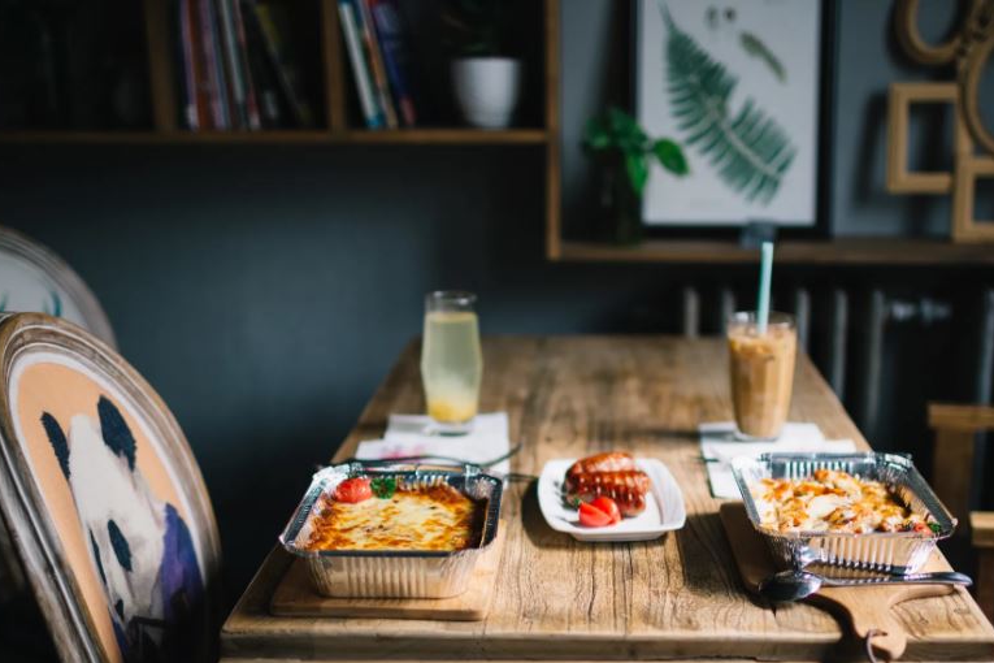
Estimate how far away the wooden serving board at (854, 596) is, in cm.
108.3
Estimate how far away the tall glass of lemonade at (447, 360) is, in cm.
172.5
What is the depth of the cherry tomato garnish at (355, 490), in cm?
123.1
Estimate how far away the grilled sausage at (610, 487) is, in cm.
134.1
